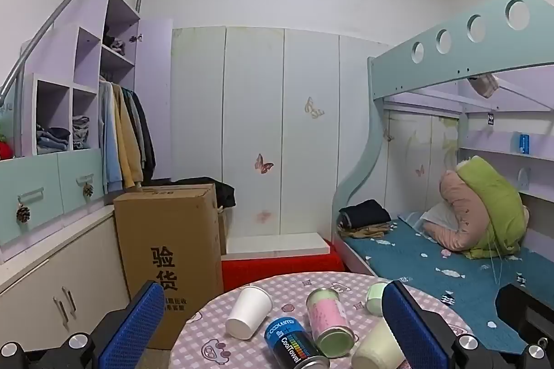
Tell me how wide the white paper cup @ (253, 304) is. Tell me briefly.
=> Something like 60 millimetres.
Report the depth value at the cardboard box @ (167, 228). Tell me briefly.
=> Estimated at 1142 millimetres.
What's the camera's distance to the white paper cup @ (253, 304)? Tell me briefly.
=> It's roughly 488 millimetres from the lens.
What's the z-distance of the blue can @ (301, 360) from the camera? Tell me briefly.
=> 335 millimetres, roughly.
